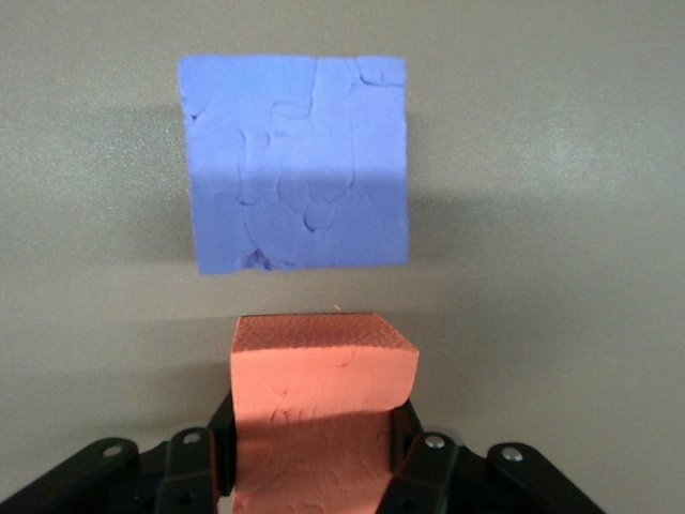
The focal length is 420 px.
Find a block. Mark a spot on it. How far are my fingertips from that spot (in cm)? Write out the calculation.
Where the fingertips would meet: at (319, 418), depth ≈ 16.4 cm
Block: at (295, 138), depth ≈ 11.4 cm
Ahead = object depth − fingertip depth = 11.4 − 16.4 = -5.0 cm
Right of the fingertips ≈ -0.3 cm
Down from the fingertips ≈ -9.6 cm
Total distance = √(ahead² + right² + down²) = √((-5.0)² + (-0.3)² + (-9.6)²) = 10.8 cm
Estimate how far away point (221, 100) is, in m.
0.109
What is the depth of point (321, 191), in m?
0.117
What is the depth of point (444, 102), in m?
0.178
